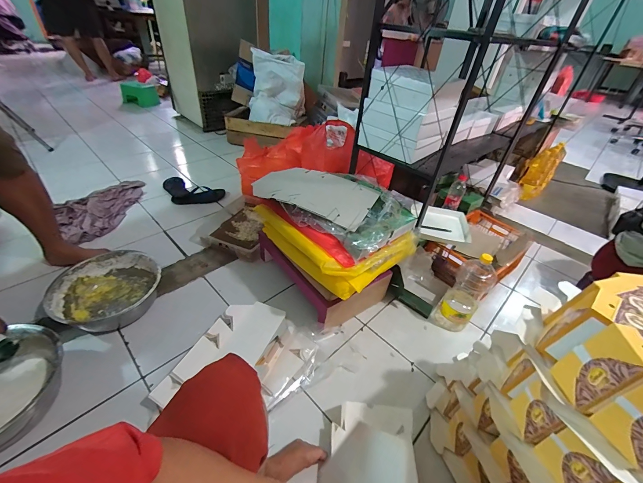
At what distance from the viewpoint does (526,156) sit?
69.20 inches

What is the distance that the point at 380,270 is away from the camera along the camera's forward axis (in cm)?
87.6

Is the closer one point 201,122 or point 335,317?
point 335,317

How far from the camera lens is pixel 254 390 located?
1.325 ft

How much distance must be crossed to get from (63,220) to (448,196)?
1605 millimetres

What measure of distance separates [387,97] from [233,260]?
797 millimetres

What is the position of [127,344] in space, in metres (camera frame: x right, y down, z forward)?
(-0.580, 0.306, 0.854)

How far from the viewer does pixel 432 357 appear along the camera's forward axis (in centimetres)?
89.8

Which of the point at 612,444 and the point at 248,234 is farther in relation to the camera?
the point at 248,234

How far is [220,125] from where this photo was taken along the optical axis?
2159 mm

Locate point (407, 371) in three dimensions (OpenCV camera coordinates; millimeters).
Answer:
(256, 387, 855)

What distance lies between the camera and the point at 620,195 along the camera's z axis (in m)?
1.73

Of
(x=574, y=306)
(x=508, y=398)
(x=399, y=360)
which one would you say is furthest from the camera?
(x=399, y=360)

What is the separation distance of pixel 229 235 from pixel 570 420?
1.17m

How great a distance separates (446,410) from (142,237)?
1238mm

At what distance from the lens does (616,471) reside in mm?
367

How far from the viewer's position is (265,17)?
199.6 cm

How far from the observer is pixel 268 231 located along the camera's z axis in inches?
38.16

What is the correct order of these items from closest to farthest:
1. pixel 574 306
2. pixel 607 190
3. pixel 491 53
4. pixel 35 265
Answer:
pixel 574 306
pixel 35 265
pixel 491 53
pixel 607 190

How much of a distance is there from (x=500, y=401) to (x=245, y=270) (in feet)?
2.84

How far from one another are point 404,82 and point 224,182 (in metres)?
1.22

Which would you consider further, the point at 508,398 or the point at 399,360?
the point at 399,360

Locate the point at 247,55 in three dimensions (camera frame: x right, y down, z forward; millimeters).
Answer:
(-471, -1181, 1822)
